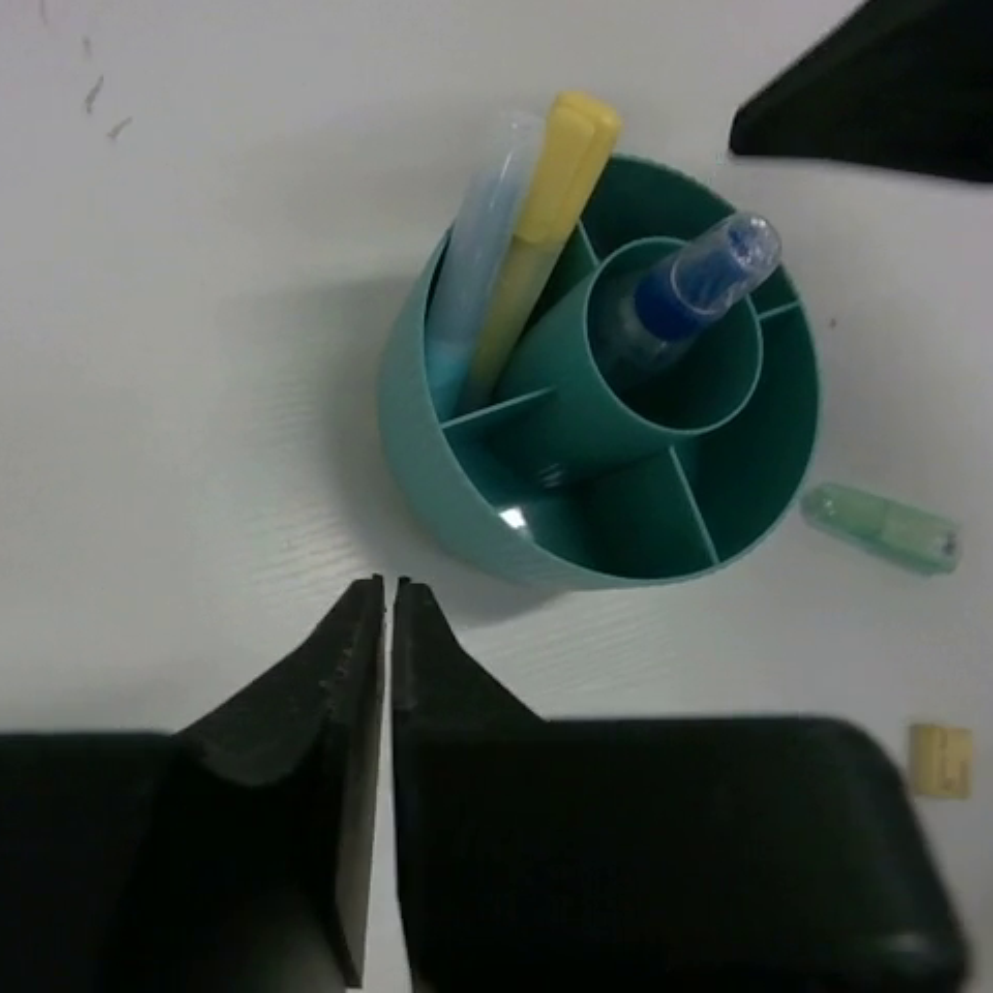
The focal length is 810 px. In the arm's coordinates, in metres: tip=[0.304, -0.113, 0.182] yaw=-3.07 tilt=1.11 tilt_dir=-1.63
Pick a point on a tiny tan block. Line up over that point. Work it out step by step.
Tiny tan block: pixel (940, 749)
Where the gripper would land: (289, 642)
Gap right in the image ~ 0.301 m
Gap up in the image ~ -0.049 m
Image right, in the arm's axes = (cos(yaw), sin(yaw)) = (cos(-3.07), sin(-3.07)) = (-0.997, -0.072)
Image up, in the arm's axes = (-sin(yaw), cos(yaw)) = (0.072, -0.997)
Move = gap right * image right + gap up * image up = 0.301 * (-0.997, -0.072) + (-0.049) * (0.072, -0.997) = (-0.304, 0.027) m
New position = tip + move = (0.304, -0.113) + (-0.304, 0.027) = (0.000, -0.086) m
Length of the move = sqrt((-0.304)**2 + 0.027**2) = 0.305 m
Lined up to begin with (within 0.02 m)? 0.305 >= 0.02, so no
